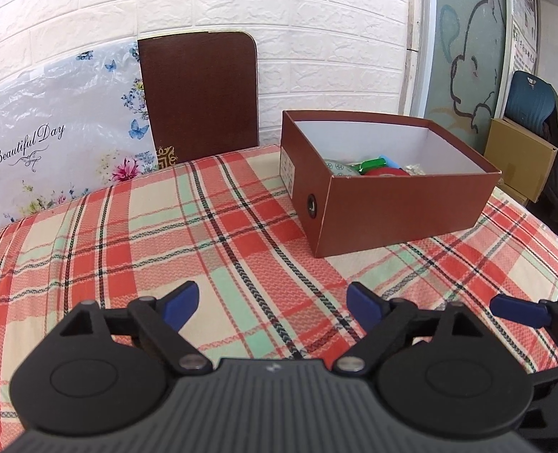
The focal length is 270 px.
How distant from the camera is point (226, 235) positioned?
0.30 meters

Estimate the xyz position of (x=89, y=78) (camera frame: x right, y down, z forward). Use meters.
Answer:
(-0.289, -0.226, 0.284)

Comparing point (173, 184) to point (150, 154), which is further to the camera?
point (150, 154)

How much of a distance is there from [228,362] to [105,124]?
1.419 feet

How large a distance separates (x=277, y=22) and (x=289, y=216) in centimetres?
37.5

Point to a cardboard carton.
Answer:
(518, 164)

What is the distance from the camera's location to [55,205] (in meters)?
0.35

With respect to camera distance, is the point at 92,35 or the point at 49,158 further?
the point at 49,158

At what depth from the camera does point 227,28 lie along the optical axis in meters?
0.36

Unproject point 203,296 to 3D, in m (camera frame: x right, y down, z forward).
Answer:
(-0.070, 0.065, 0.235)

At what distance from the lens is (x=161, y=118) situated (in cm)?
38.6

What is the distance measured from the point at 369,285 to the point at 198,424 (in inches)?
9.15

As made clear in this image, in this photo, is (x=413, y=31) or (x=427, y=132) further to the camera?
(x=413, y=31)

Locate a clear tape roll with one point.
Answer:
(341,169)

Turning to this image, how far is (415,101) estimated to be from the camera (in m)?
0.65

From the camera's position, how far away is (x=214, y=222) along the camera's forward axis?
31.9 cm

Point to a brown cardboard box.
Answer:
[404, 211]

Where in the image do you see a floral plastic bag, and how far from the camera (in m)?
(64,143), 0.313 m

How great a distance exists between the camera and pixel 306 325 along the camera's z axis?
21.4 centimetres

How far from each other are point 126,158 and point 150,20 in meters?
0.24

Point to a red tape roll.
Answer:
(386, 171)

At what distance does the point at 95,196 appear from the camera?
1.152 ft

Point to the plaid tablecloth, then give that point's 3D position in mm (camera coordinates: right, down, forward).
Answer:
[171, 243], at (-122, 19, 286)
